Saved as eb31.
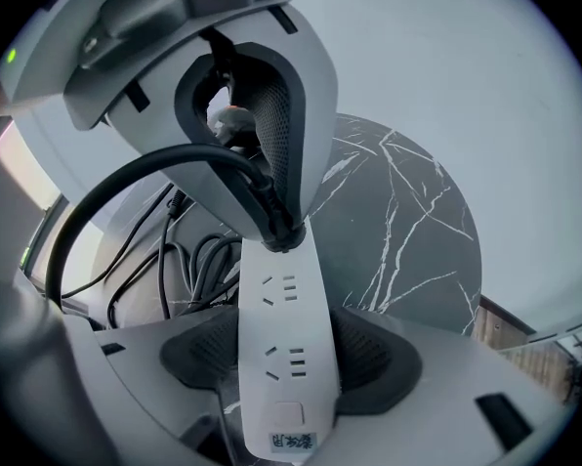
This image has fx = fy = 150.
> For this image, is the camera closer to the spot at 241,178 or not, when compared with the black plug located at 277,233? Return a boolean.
True
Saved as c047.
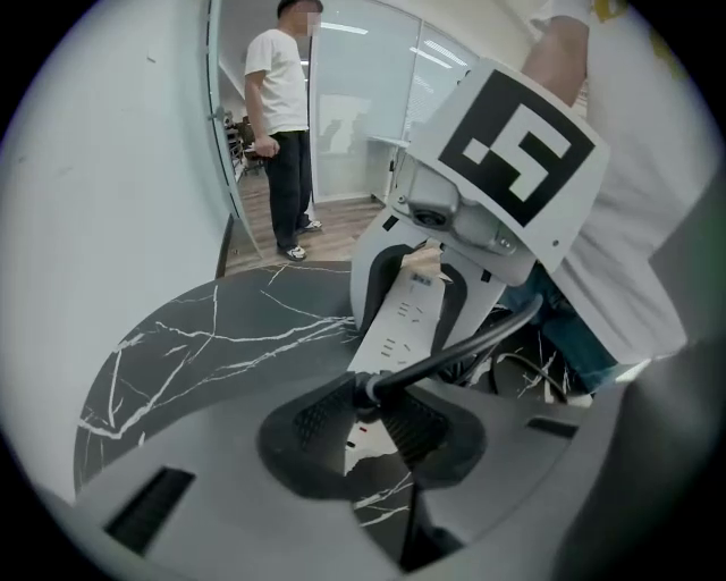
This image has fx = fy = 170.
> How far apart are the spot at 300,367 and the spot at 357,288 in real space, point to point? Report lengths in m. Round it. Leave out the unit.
0.08
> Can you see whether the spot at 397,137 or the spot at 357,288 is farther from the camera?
spot at 397,137
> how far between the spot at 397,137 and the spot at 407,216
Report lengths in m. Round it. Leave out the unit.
2.42
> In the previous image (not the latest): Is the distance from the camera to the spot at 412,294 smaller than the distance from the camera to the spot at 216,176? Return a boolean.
False
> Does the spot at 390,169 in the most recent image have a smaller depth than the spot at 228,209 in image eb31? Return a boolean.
False
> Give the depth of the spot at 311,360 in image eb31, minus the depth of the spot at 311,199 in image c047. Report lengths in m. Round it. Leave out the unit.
-1.77
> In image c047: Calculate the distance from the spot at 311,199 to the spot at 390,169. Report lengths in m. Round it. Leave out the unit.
1.00
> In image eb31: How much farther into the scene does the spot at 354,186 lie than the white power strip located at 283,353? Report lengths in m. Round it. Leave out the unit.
0.10
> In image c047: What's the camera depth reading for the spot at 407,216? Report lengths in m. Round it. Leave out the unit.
0.09
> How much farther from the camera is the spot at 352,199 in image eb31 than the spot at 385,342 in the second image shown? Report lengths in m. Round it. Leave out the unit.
0.03
